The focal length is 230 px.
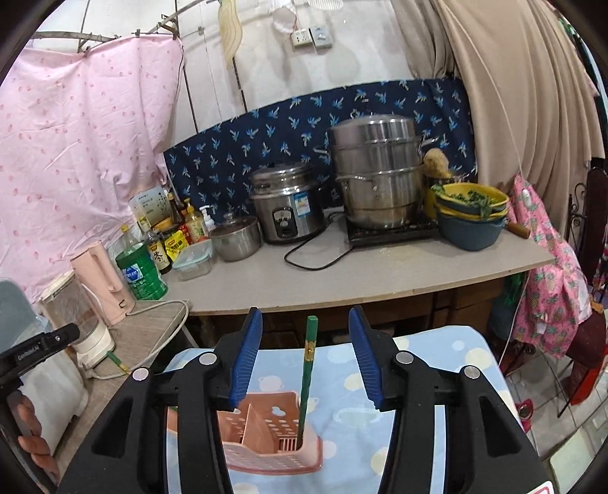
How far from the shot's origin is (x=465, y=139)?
0.691 metres

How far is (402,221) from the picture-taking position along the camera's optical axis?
643 millimetres

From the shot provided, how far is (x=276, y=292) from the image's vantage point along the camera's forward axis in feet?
1.908

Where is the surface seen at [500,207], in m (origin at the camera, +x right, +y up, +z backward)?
(0.503, 0.124, -0.444)

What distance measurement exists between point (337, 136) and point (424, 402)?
0.659 m

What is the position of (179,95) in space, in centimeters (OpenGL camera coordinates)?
(-66.6, 84.2, -89.4)

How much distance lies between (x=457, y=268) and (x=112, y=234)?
115.6 centimetres

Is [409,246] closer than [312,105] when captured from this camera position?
Yes

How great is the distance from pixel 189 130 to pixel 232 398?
4.235ft

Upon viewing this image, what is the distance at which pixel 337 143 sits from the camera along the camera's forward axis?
1.992 ft

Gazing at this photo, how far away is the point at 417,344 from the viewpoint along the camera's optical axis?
374mm

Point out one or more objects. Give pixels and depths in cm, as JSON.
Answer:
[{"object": "stacked steel steamer pot", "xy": [374, 171], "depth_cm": 57.1}, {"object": "holder", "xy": [266, 437], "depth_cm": 23.3}, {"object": "stainless rice cooker", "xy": [287, 203], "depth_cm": 73.8}]

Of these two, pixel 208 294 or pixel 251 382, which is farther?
pixel 208 294

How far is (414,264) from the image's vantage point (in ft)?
1.819

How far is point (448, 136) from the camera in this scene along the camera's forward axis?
725 millimetres

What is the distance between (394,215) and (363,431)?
1.792 feet

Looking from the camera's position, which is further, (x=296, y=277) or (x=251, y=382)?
(x=296, y=277)

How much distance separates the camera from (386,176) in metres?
0.566
